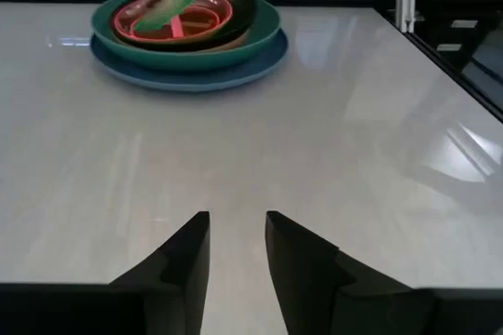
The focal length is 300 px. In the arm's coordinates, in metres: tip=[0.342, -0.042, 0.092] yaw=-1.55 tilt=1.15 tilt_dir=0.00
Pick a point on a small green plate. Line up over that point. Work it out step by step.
Small green plate: pixel (183, 61)
Going straight down, the gripper lands at: (220, 322)
Gap right in the image ≈ -0.035 m
Gap up in the image ≈ 0.251 m
Image right, in the arm's axes = (cos(yaw), sin(yaw)) = (cos(-1.55), sin(-1.55)) = (0.021, -1.000)
Image up, in the arm's axes = (-sin(yaw), cos(yaw)) = (1.000, 0.021)
Move = gap right × image right + gap up × image up = -0.035 × (0.021, -1.000) + 0.251 × (1.000, 0.021) = (0.250, 0.040) m
Target = tip + move = (0.342, -0.042) + (0.250, 0.040) = (0.592, -0.002) m
Length of the move = √(0.250² + 0.040²) = 0.253 m
Lined up before moving (within 0.02 m)? 0.253 ≥ 0.02, so no
